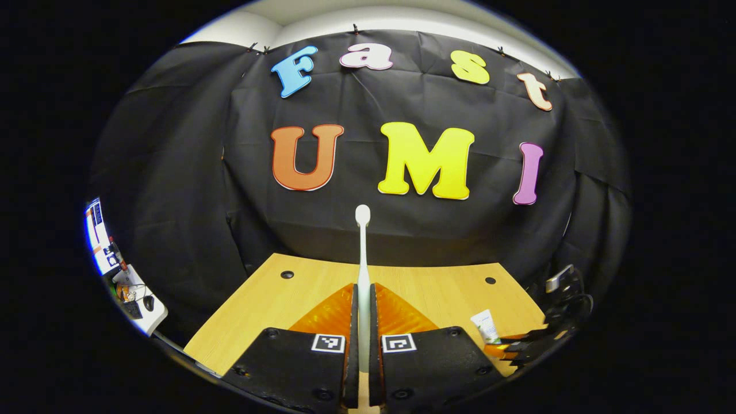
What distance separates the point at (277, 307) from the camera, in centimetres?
44.3
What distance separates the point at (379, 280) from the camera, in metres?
0.635
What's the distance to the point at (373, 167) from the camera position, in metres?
0.634
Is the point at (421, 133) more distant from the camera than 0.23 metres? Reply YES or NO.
YES
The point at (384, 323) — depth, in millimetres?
87
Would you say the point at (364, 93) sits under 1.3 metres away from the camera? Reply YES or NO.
YES
